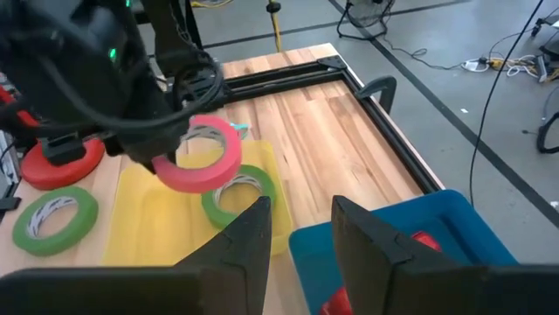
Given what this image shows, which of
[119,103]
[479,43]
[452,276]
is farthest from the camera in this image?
[479,43]

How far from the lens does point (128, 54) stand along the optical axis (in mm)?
234

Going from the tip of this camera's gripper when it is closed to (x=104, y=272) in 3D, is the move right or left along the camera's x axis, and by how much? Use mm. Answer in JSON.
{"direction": "left", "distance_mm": 32}

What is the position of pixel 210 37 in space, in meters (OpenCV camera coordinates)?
(-0.657, -1.216, 2.808)

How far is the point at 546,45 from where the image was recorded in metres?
2.171

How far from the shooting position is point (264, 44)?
263.5 cm

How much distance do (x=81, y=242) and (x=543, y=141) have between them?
7.097 feet

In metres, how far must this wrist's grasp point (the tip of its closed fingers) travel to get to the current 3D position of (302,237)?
0.292

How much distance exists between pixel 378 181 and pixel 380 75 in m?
1.925

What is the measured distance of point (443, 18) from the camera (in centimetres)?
272.3

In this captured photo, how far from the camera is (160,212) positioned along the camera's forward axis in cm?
48.6

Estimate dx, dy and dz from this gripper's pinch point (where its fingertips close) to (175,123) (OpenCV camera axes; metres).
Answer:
(-0.099, -0.050, 0.138)

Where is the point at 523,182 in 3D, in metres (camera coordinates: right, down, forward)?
(1.287, 0.119, 1.464)

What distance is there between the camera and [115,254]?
0.425 meters

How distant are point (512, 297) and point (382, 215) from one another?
1.257ft

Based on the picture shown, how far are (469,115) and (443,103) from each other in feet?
0.573

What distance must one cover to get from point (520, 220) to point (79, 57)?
1.752 metres

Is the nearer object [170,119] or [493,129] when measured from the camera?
[170,119]

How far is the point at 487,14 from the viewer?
2.711m

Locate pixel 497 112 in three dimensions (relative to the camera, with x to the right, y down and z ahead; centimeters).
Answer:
(143.3, -30.6, 182.4)

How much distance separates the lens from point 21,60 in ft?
0.534

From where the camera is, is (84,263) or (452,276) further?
(84,263)

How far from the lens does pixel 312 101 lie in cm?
65.8

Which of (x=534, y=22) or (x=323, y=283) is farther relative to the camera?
(x=534, y=22)

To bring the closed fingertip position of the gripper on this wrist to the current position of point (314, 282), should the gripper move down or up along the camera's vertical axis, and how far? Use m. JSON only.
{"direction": "down", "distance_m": 0.152}

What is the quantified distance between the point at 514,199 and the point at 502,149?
0.361m

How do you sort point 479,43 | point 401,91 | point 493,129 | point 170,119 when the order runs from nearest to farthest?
point 170,119 → point 493,129 → point 401,91 → point 479,43
